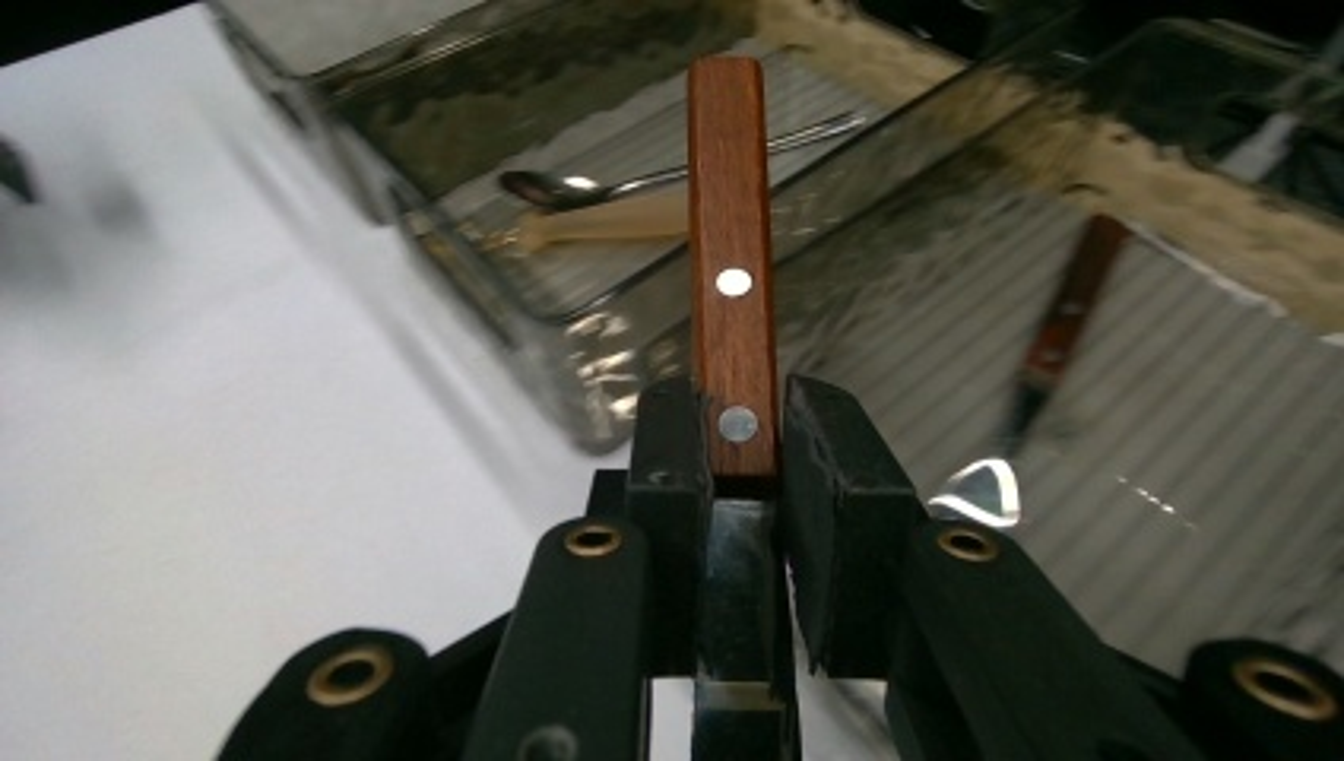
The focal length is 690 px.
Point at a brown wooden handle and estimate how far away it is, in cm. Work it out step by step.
Position in the image: (730, 223)
Opposite edges: (693, 269), (772, 266)
Size in the image = √((772 - 693)² + (269 - 266)²) = 79 px
Physical size ≈ 1.2 cm
Depth = focal length × physical size / size in the image = 690 × 1.2 / 79 = 10.5 cm
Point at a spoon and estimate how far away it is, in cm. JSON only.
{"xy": [635, 182], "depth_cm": 33.2}
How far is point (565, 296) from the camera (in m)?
0.293
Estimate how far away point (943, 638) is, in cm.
6.1
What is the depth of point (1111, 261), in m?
0.280
